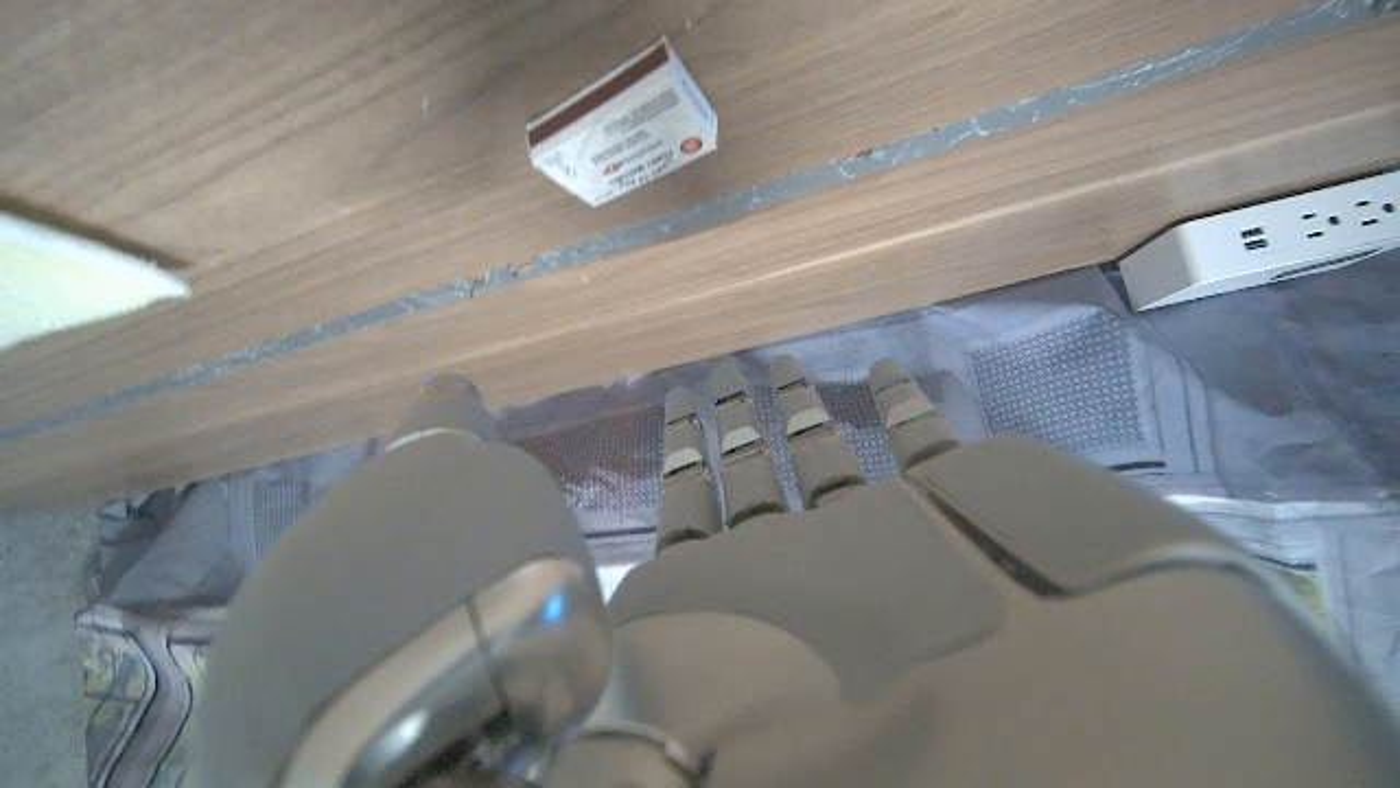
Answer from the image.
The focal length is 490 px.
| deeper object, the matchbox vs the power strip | the power strip |
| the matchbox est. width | 0.037 m |
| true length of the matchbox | 0.057 m |
